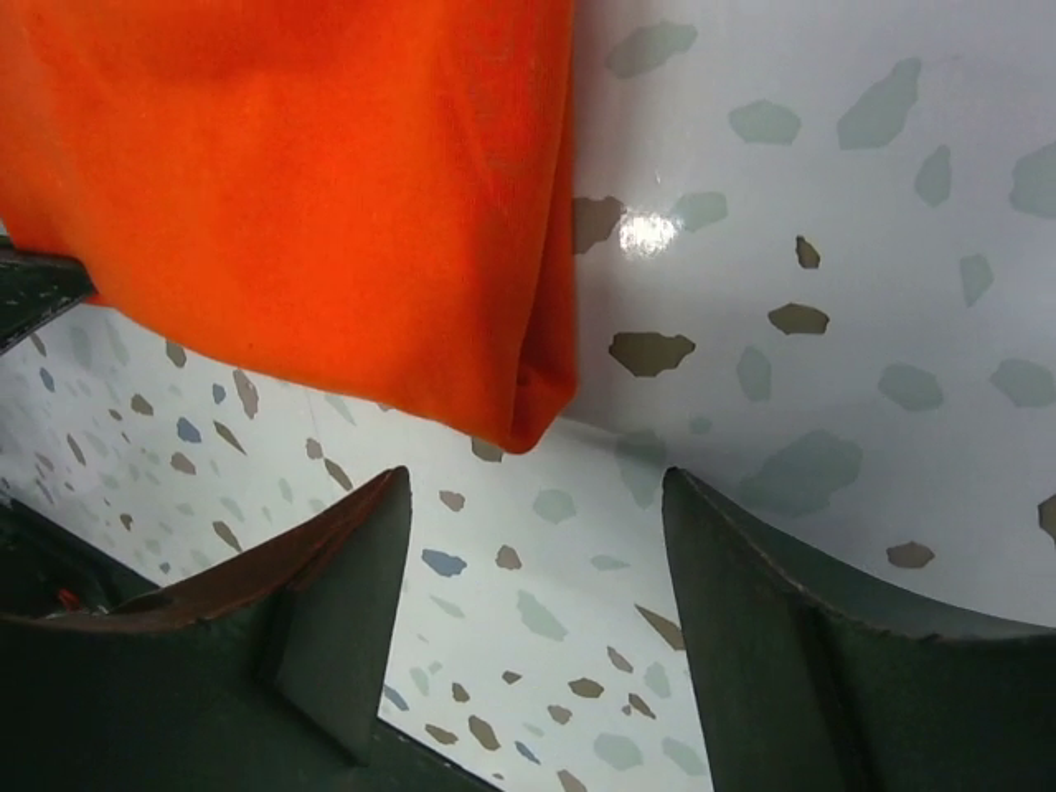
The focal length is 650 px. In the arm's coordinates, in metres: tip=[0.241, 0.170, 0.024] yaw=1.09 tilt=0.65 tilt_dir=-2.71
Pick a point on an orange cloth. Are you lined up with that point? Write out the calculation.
Orange cloth: pixel (317, 190)
Spot straight below the gripper: (572, 449)
Gap right in the image ≈ -0.048 m
Gap up in the image ≈ 0.062 m
Image right, in the arm's axes = (cos(yaw), sin(yaw)) = (cos(1.09), sin(1.09)) = (0.462, 0.887)
Image up, in the arm's axes = (-sin(yaw), cos(yaw)) = (-0.887, 0.462)
Move = gap right · image right + gap up · image up = -0.048 · (0.462, 0.887) + 0.062 · (-0.887, 0.462) = (-0.077, -0.014) m
New position = tip + move = (0.241, 0.170) + (-0.077, -0.014) = (0.164, 0.156) m
Distance to move = √((-0.077)² + (-0.014)²) = 0.078 m
Lined up (within 0.02 m)? 0.078 ≥ 0.02, so no
